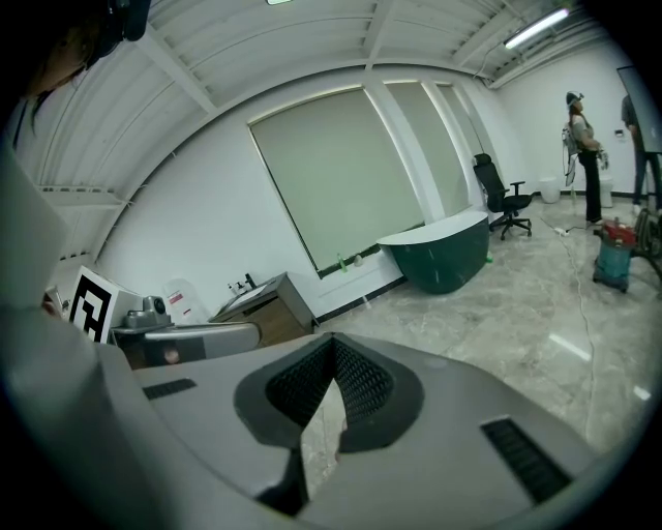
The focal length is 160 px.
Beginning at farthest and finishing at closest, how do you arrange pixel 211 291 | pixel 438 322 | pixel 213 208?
pixel 211 291, pixel 213 208, pixel 438 322

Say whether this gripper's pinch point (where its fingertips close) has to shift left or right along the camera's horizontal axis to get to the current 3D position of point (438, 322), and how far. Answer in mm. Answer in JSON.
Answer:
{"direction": "right", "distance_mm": 842}

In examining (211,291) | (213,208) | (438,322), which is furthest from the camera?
(211,291)

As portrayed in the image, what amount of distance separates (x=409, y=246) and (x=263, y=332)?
1421 mm

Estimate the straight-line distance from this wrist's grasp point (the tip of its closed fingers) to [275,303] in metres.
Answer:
1.255

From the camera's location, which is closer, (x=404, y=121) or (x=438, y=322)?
(x=438, y=322)

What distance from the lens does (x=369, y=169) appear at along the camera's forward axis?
1.679 meters

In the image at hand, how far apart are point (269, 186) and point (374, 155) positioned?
1.284 metres

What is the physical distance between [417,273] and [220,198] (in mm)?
2159

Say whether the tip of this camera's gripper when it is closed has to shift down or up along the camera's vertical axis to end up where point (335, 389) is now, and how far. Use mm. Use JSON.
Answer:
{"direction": "down", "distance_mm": 882}

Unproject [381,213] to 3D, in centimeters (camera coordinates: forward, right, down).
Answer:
(180.2, 57.4, -56.9)

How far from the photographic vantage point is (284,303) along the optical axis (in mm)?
1244

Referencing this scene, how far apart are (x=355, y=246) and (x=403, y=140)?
145.1 centimetres

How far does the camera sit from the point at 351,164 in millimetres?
1644

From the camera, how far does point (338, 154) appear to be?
63.15 inches

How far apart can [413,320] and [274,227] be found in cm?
161.3

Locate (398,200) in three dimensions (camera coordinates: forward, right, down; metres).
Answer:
(1.795, 0.812, -0.755)

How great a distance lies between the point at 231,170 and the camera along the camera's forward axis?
4.579 ft

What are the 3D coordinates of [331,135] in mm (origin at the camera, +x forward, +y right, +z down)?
(1542, -25, -1474)

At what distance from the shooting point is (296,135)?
1495 millimetres

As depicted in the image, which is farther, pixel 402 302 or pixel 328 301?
pixel 328 301

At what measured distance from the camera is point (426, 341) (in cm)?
97.2

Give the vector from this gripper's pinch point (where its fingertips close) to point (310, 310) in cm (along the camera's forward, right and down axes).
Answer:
(167.7, -26.2, 52.8)

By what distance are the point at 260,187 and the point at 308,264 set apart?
977mm

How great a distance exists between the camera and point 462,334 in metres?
0.848

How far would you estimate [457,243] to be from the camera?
106.2 centimetres

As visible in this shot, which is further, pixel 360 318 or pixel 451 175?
pixel 451 175
